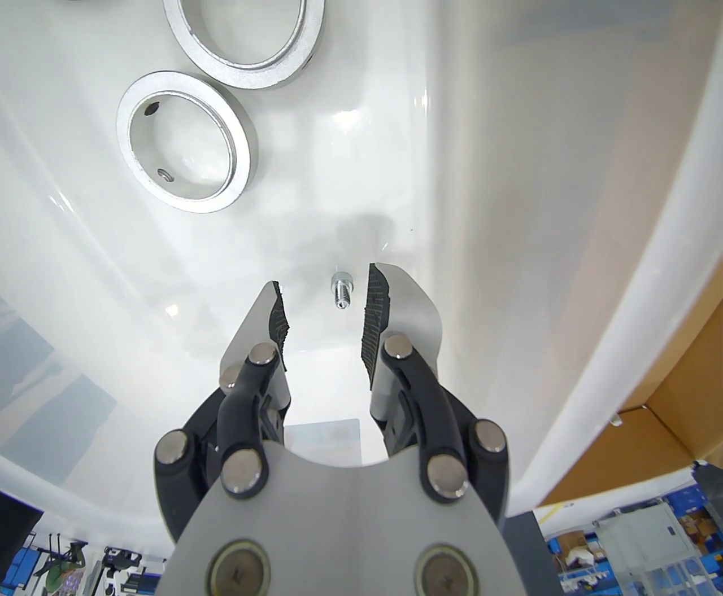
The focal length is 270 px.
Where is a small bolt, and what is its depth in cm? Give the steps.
Pixel: (341, 289)
Opposite edges: (342, 271), (342, 309)
Span in pixels = 309 - 271 = 38 px
Real span: about 2.1 cm
Depth = focal length * real span / span in pixels = 270 * 2.1 / 38 = 14.9 cm
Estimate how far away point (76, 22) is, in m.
0.084
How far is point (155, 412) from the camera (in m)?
0.238
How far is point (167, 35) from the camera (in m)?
0.089
